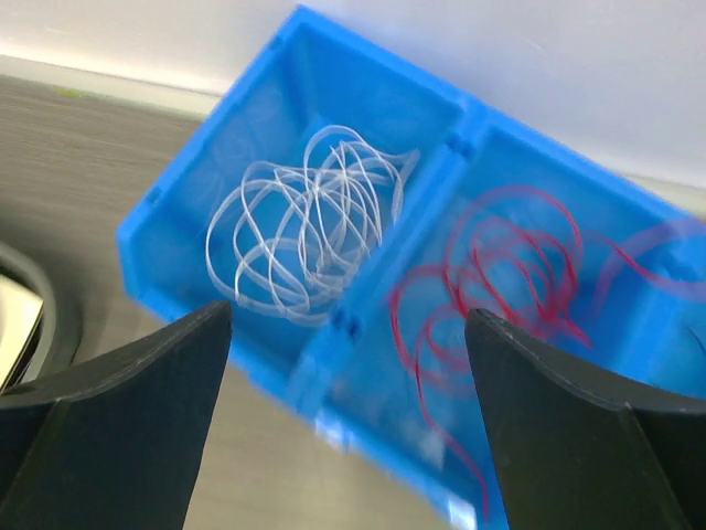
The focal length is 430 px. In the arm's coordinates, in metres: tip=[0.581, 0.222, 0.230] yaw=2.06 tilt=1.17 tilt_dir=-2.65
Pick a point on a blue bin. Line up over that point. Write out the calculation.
Blue bin: pixel (317, 76)
Where the gripper would land: (351, 348)
Gap right in the picture ≈ -0.029 m
Gap up in the picture ≈ 0.214 m
Picture right, in the arm's axes = (cos(yaw), sin(yaw)) = (cos(2.06), sin(2.06)) = (-0.470, 0.883)
Picture up, in the arm's axes = (-sin(yaw), cos(yaw)) = (-0.883, -0.470)
Move = gap right · picture right + gap up · picture up = -0.029 · (-0.470, 0.883) + 0.214 · (-0.883, -0.470) = (-0.175, -0.126) m
New position = tip + move = (0.581, 0.222) + (-0.175, -0.126) = (0.406, 0.096) m
Length of the move = √((-0.175)² + (-0.126)²) = 0.216 m
Already lined up (within 0.02 m)? 0.216 ≥ 0.02, so no
